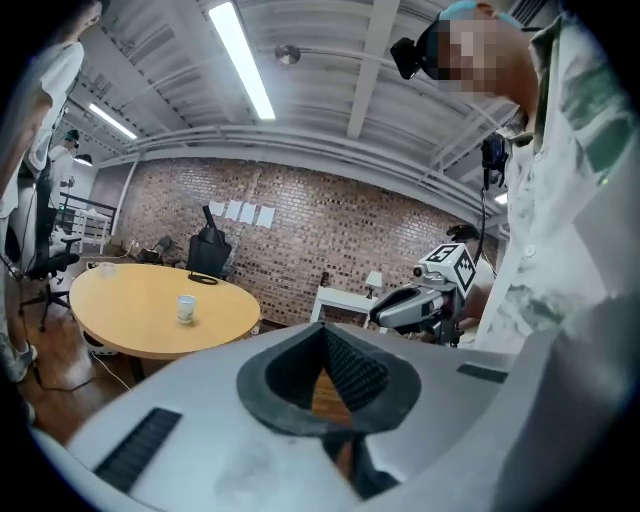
The spot at x=350, y=322 — depth? Round it.
~6 ft

Quick one: depth of the spot at x=241, y=176? Round it.
~7 ft

What's the depth to the spot at x=363, y=199? Round it.
~7 ft

For this image, determine the depth of the spot at x=425, y=143. Round it.
~5 ft

what is distance between the spot at x=365, y=271 and the spot at x=404, y=185
Round it.
~5 ft

